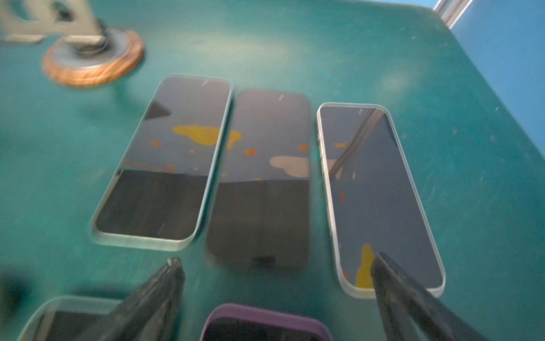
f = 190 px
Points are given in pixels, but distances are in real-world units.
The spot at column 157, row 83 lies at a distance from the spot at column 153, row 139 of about 7.6 cm.
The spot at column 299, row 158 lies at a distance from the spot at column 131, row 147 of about 13.8 cm.
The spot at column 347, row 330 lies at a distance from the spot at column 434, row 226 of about 9.7 cm.
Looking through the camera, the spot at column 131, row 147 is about 15.5 cm away.
